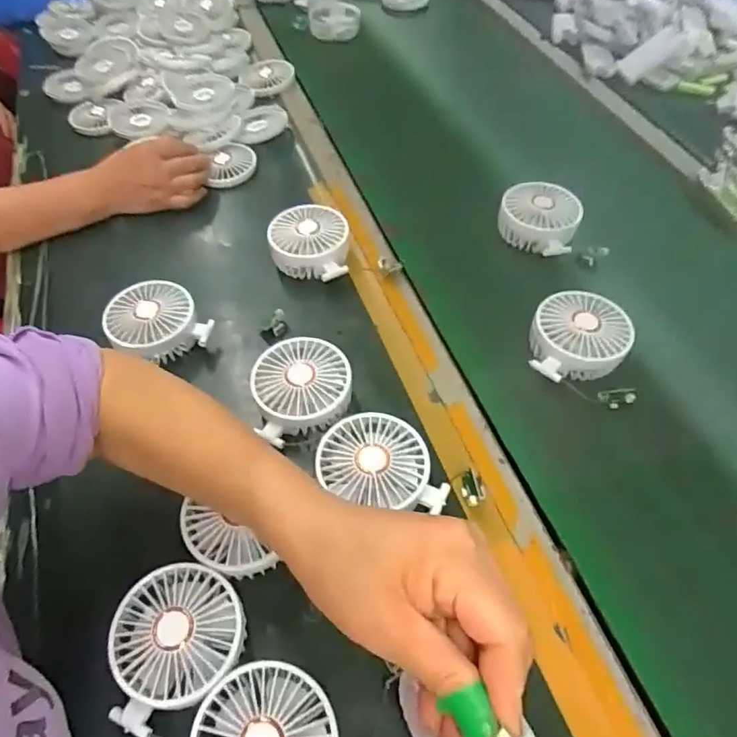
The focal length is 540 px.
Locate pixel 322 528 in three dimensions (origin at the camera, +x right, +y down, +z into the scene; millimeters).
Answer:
(-22, 74, 243)

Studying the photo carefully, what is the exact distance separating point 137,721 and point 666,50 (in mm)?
989

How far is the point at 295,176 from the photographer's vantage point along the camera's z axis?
705 millimetres

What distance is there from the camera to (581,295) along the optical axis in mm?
547

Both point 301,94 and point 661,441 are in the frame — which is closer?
point 661,441

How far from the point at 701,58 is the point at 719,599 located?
762 mm

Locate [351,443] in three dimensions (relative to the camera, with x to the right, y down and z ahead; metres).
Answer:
(-0.016, 0.061, 0.427)

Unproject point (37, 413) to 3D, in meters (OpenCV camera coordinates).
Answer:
(-0.181, 0.025, 0.279)

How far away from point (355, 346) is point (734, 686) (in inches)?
16.42

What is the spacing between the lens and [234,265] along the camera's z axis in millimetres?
636

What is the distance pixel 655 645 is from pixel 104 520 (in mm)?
495

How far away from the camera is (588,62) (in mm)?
853

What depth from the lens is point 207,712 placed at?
1.048 ft

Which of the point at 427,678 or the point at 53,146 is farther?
the point at 53,146

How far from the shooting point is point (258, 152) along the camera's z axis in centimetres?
73.0

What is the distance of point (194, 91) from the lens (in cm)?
73.7

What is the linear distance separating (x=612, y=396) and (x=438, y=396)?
15.7 centimetres

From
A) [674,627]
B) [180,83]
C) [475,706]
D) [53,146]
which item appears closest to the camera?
[475,706]

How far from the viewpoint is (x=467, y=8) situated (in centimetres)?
97.7

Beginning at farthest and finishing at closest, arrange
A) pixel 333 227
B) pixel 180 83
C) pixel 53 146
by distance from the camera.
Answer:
1. pixel 53 146
2. pixel 180 83
3. pixel 333 227

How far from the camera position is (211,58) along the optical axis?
83.1 cm

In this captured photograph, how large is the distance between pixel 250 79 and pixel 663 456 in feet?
2.42

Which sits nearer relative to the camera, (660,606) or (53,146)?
(660,606)
